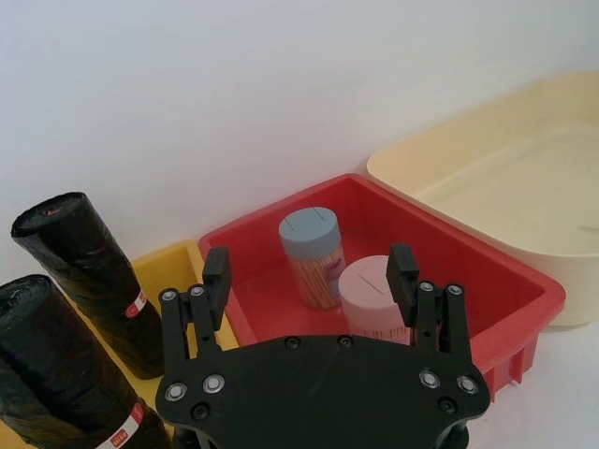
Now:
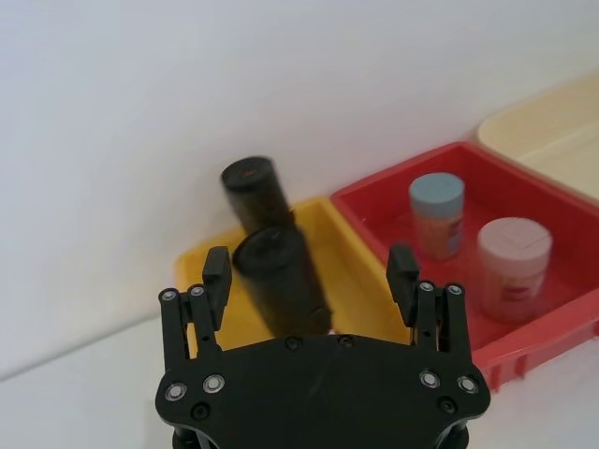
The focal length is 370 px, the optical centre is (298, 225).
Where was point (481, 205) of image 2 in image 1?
[376, 242]
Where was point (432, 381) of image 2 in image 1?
on the gripper
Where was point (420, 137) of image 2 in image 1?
[304, 170]
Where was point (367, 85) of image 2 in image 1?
[227, 112]
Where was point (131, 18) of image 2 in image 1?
out of view
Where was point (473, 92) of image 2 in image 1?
[357, 121]
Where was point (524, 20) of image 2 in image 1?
[401, 48]
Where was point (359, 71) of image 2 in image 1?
[215, 96]
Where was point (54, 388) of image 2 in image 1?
out of view
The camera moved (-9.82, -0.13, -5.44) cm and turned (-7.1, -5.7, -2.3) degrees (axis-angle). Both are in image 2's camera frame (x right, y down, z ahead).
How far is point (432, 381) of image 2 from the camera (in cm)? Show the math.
Same point in image 1: it moves with the camera, so can't triangulate
Depth by eye ≈ 10.6 cm
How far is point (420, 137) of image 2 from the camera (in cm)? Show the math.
Same point in image 1: (304, 170)
Lens distortion: small
With the camera's turn undone = (304, 170) rotated by (7.1, 5.7, 2.3) degrees = (345, 122)
Parallax in x = 345 - 420 = -75 px
Pixels from centre = 345 - 298 = 47 px
Depth = (focal length * move right - pixels from centre * move ahead) / parallax = (370 * (-9.82) - 47 * (-5.44)) / (-75) = (-3633.4 - (-255.68)) / (-75) = -3377.72 / (-75) = 45.0 cm
